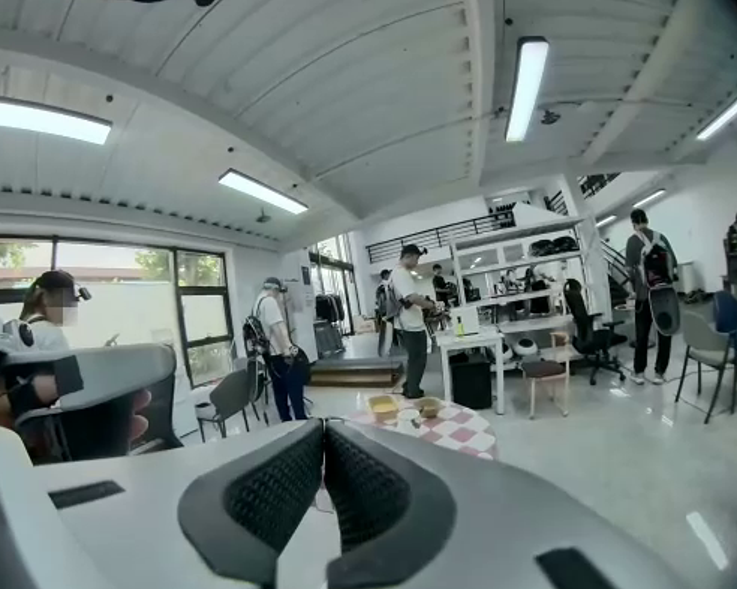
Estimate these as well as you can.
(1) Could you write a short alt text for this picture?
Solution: Several people wearing backpacks and head-mounted gear stand around a bright indoor workspace, seen from behind a gripper.
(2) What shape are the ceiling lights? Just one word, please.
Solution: Rectangular
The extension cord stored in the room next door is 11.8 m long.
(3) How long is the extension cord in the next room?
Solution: 11.8 m
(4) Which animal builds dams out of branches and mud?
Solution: The beaver
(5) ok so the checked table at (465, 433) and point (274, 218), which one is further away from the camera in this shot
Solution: Point (274, 218).
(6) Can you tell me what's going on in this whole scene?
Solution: This is a bright, high-ceilinged room with large windows on the left, white shelves and several chairs. A number of people are standing around, some with backpacks and devices on their heads. A gripper with two dark, textured fingers fills the foreground.
